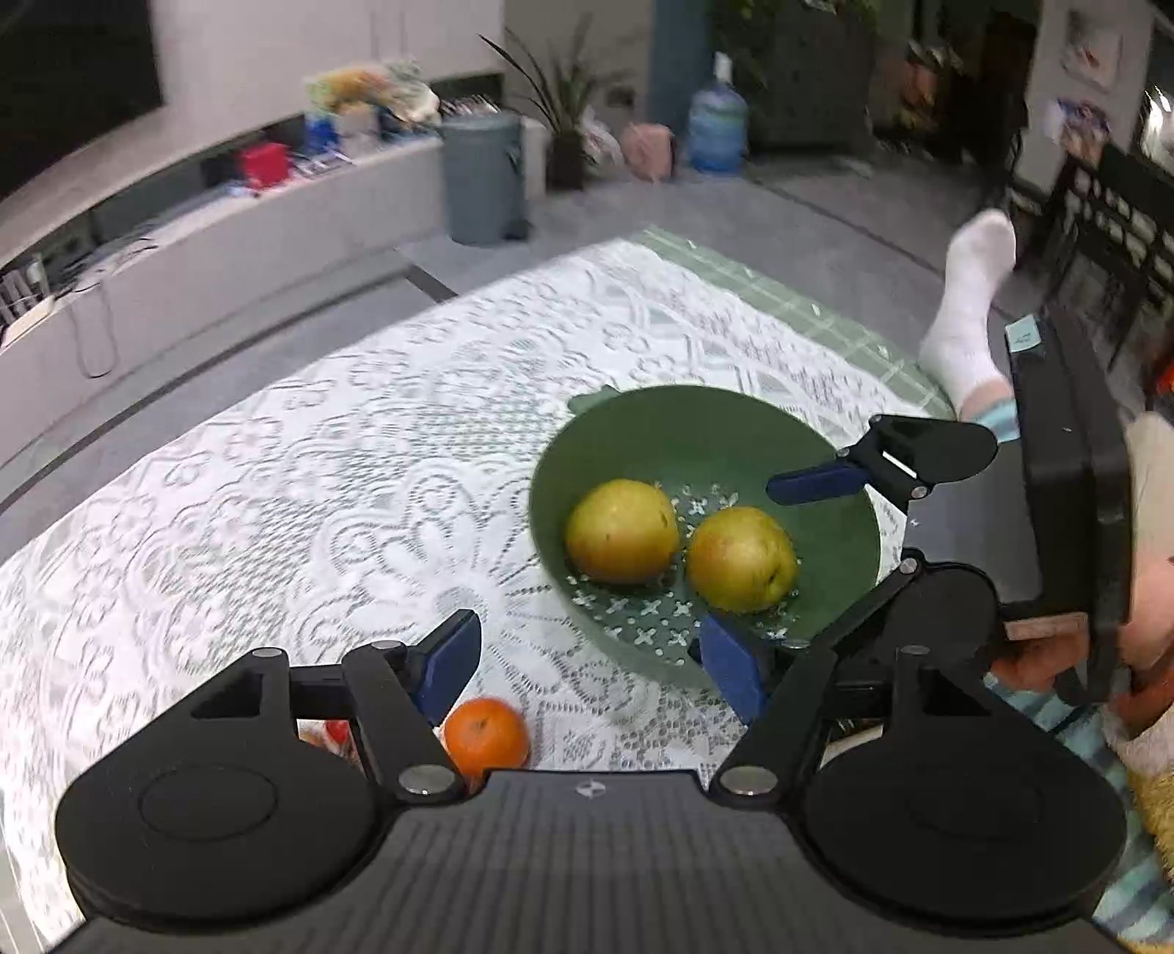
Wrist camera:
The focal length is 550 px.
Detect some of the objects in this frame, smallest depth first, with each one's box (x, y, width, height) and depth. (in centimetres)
orange fruit: [442, 698, 88, 85], 23.2 cm
orange fruit: [564, 479, 116, 105], 28.9 cm
green plastic colander: [529, 385, 351, 303], 35.2 cm
white lace tablecloth: [0, 241, 916, 698], 37.3 cm
white sock: [919, 210, 97, 201], 44.6 cm
red box: [238, 142, 51, 48], 119.6 cm
gray trash can: [441, 112, 86, 134], 135.9 cm
green potted plant: [481, 12, 149, 177], 162.0 cm
pink bag: [621, 123, 54, 59], 192.3 cm
blue water jug: [688, 52, 60, 121], 194.9 cm

